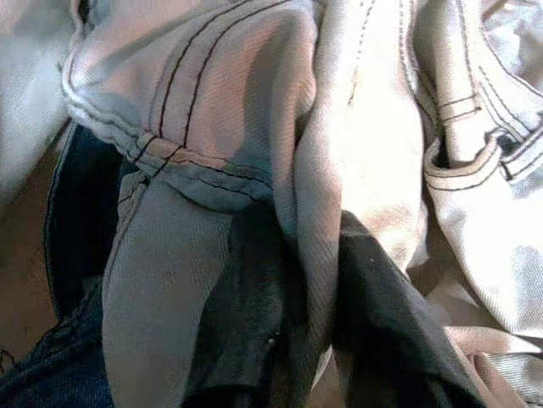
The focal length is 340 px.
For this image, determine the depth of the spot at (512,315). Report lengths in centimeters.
I'd estimate 12.0 cm.
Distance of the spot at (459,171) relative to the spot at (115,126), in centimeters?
About 11.9 cm.
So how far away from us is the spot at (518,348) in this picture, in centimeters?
Depth: 11.9 cm.
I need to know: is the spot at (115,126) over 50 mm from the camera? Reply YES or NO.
YES
